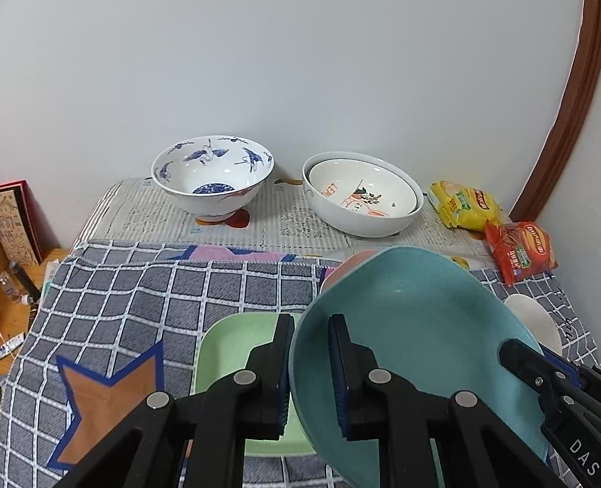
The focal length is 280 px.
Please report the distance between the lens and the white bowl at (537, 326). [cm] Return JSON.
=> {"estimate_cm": 28.4}
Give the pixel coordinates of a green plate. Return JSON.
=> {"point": [232, 345]}
